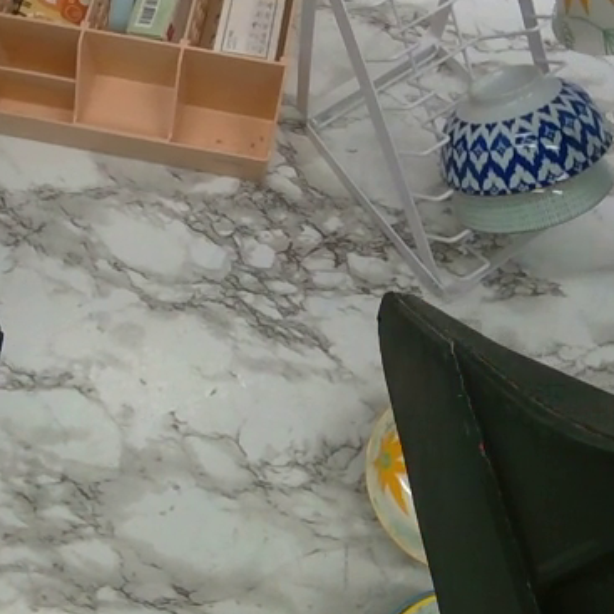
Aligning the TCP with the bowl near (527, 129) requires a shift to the right.
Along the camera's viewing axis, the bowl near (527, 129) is 17 in out.
